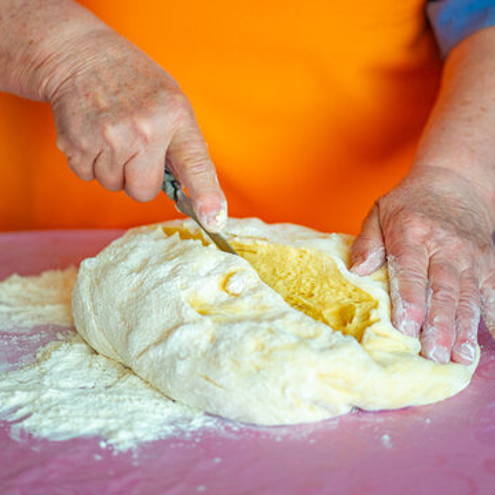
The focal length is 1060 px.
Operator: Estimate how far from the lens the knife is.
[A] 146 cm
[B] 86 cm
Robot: [B] 86 cm
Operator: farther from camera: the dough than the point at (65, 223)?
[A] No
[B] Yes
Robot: [A] No
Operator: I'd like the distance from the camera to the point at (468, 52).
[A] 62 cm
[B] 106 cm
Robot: [B] 106 cm
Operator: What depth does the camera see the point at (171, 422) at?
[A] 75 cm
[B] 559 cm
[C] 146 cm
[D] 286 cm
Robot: [A] 75 cm
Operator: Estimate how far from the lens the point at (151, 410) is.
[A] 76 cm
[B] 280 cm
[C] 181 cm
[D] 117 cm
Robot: [A] 76 cm
